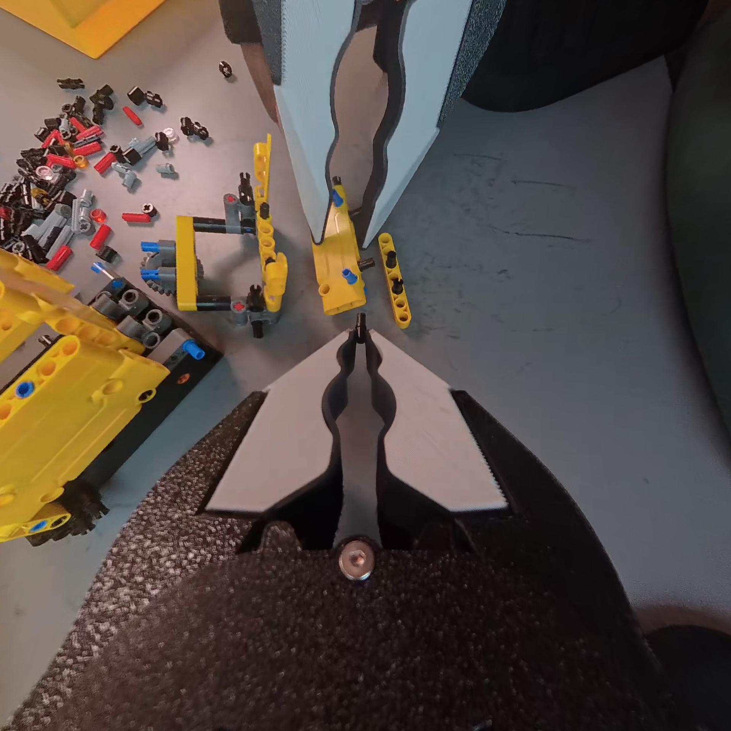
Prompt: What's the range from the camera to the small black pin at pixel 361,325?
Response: 0.146 m

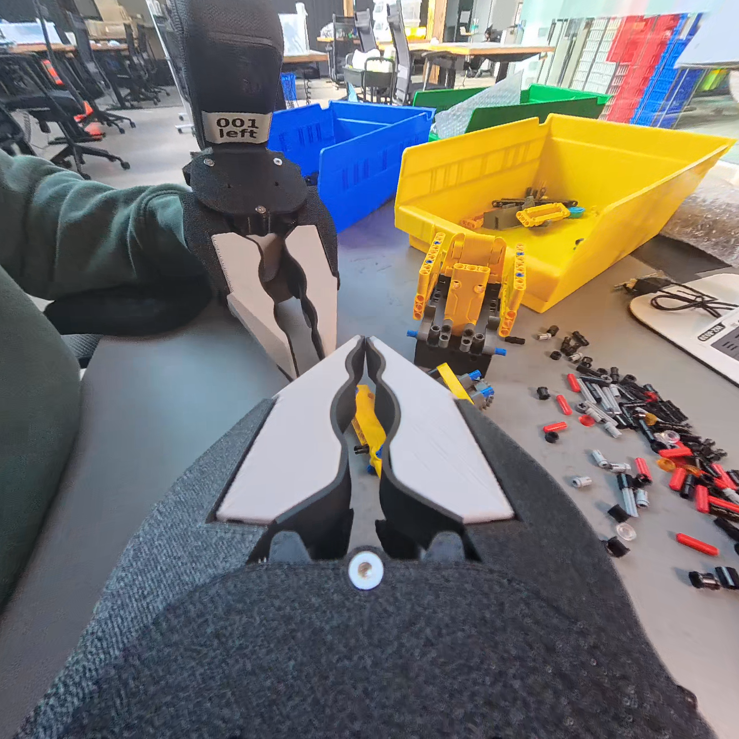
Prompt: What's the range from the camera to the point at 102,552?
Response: 0.168 m

